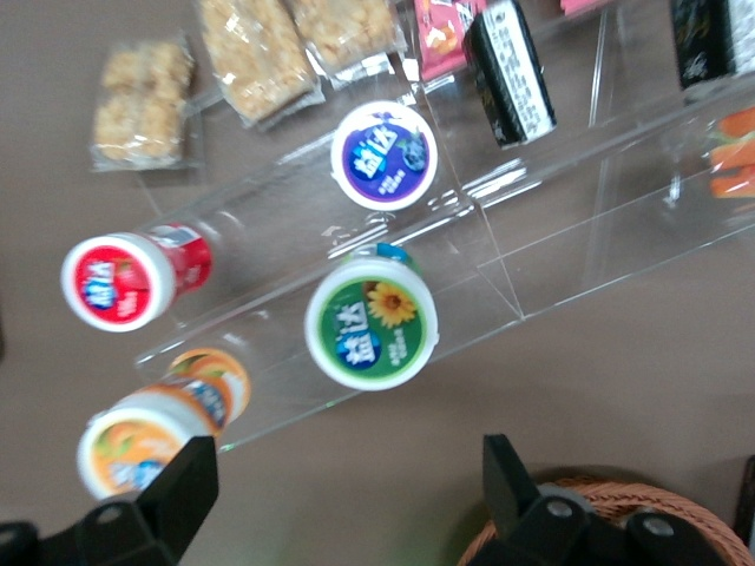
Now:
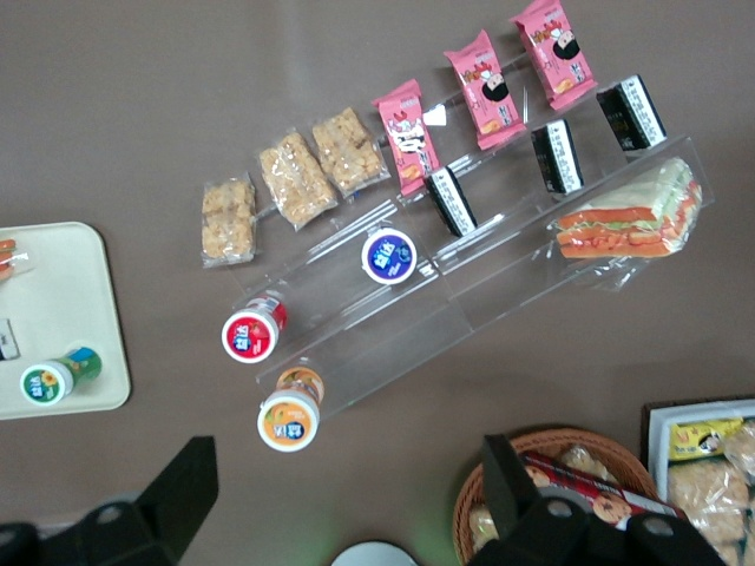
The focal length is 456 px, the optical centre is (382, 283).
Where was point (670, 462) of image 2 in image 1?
out of view
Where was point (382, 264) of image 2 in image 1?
[370, 170]
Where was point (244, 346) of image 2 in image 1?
[104, 300]
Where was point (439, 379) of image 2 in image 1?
[450, 384]
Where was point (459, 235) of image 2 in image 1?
[521, 139]
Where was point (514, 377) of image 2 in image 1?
[563, 395]
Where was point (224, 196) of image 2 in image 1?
[140, 63]
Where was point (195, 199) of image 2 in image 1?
[99, 68]
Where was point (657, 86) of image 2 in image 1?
out of view
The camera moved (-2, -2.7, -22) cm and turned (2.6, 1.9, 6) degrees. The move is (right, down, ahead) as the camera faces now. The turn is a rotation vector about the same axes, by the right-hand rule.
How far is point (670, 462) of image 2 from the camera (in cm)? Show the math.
Match in image 1: out of view, so can't triangulate
Depth by eye ~ 65.1 cm
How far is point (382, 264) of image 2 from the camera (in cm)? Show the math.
Match in image 1: (370, 170)
Lens distortion: small
With the camera's turn undone = (370, 170) rotated by (-2.6, -1.9, -6) degrees = (344, 194)
Disparity in y = 194 - 264 = -70 px
Pixels from centre = 194 - 283 = -89 px
Depth = (focal length * move down - pixels from centre * move ahead) / disparity = (456 * (-2.7) - (-89) * (-22)) / (-70) = (-1231.2 - 1958) / (-70) = -3189.2 / (-70) = 45.6 cm
